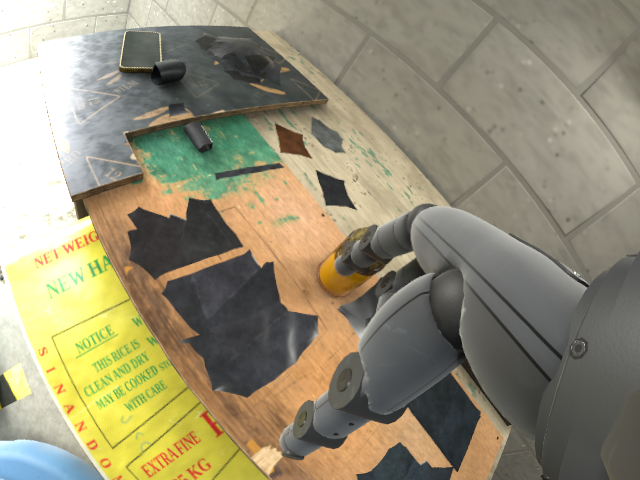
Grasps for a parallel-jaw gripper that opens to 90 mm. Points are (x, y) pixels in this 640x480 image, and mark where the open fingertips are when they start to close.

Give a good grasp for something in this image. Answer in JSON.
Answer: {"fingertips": [[146, 81], [191, 74]]}

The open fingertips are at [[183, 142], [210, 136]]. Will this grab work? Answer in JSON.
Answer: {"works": true}

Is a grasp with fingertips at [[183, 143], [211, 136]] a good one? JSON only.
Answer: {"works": true}

